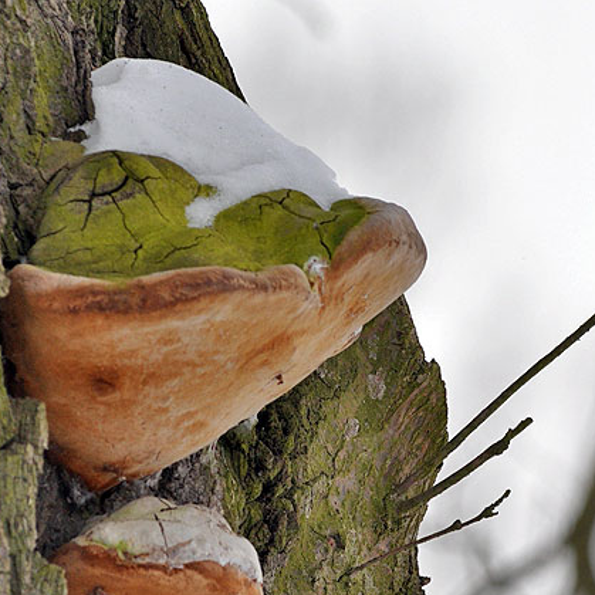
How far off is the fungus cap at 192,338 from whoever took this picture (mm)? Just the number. 544
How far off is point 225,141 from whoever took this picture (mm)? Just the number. 634
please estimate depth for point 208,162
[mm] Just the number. 625
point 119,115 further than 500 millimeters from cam yes
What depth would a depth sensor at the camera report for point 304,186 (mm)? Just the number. 627
